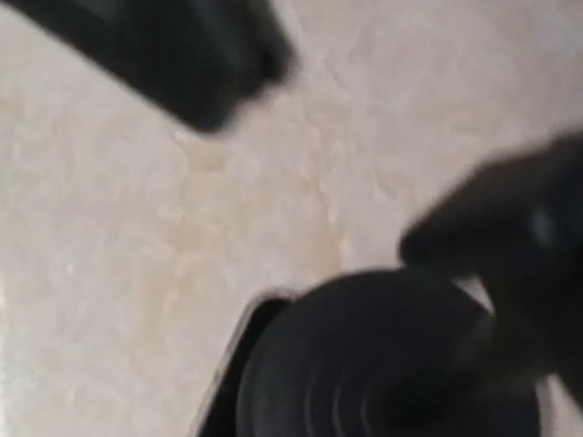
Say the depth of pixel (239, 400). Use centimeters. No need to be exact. approx. 34 centimeters
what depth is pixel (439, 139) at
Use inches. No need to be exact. approx. 16 inches
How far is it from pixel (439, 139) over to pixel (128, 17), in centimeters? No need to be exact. approx. 32 centimeters
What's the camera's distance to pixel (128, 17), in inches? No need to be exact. approx. 4 inches
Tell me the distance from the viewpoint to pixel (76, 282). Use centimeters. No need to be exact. approx. 38 centimeters
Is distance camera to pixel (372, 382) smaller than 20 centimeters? no
